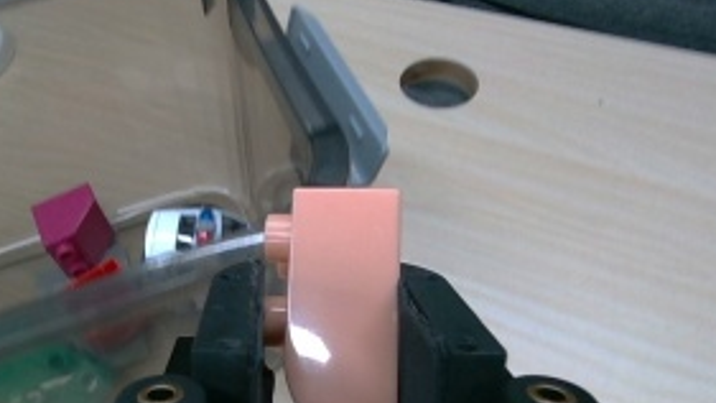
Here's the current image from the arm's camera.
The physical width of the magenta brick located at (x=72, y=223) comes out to 3.6 cm.
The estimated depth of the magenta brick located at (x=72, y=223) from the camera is 27.6 cm.
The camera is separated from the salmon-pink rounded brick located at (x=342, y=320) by 10.3 cm.
